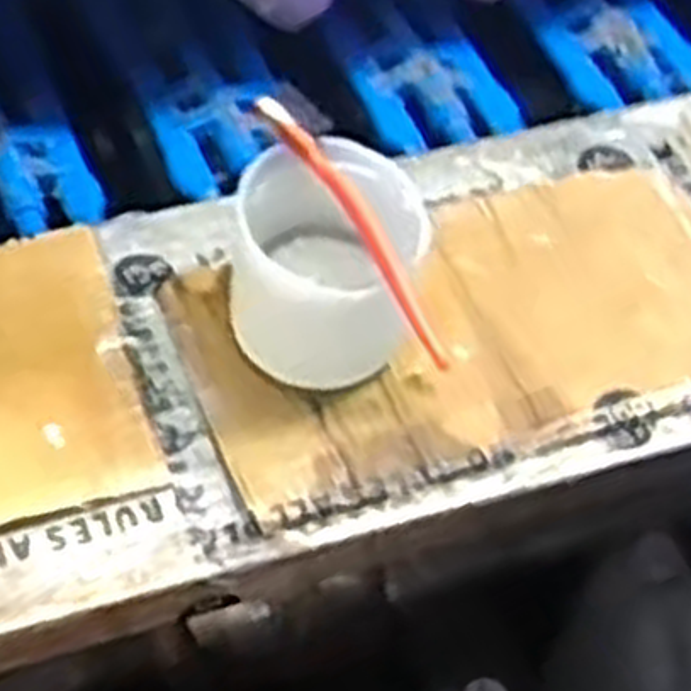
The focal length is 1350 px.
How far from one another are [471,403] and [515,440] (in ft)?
0.097

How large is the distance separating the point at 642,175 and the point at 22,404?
0.388 m

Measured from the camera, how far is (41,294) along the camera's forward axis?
2.357ft

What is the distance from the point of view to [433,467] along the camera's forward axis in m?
0.684

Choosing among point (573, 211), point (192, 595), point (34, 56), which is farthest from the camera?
point (34, 56)

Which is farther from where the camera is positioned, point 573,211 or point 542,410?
point 573,211

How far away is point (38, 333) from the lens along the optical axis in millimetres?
702

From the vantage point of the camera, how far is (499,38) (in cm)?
98.5

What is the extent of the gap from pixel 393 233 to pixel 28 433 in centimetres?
20.5

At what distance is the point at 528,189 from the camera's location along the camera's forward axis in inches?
32.02

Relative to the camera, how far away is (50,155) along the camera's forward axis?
0.834m

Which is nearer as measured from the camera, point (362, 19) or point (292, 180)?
point (292, 180)

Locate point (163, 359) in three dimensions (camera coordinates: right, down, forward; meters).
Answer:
(-0.095, 0.007, 0.709)

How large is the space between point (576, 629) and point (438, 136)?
0.536 metres

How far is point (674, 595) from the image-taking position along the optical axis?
1.174m

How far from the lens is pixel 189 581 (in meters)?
0.639

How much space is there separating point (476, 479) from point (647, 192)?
0.753 feet

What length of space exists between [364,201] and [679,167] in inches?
10.45

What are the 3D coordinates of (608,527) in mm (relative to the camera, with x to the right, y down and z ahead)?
(264, 184, 1383)

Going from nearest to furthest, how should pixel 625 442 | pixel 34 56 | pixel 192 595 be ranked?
pixel 192 595 < pixel 625 442 < pixel 34 56

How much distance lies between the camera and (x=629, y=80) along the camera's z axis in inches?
36.77

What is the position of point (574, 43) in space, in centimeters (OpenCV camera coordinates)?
(15.2, -20.1, 95.3)

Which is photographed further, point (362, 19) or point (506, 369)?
point (362, 19)
